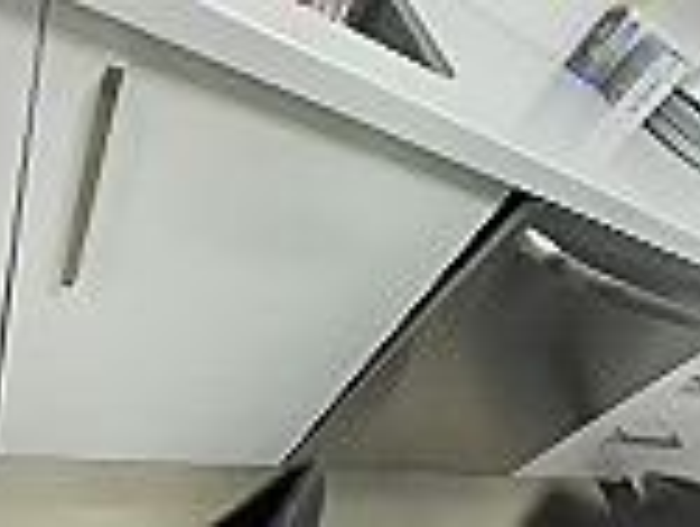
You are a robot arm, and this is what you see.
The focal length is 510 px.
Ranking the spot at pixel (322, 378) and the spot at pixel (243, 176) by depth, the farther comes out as the spot at pixel (322, 378).
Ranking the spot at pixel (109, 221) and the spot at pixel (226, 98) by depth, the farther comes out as the spot at pixel (109, 221).
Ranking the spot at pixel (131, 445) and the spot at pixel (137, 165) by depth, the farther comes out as the spot at pixel (131, 445).
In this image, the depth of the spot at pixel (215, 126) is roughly 46.3cm.
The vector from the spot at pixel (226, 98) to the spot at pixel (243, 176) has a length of 8.5cm.
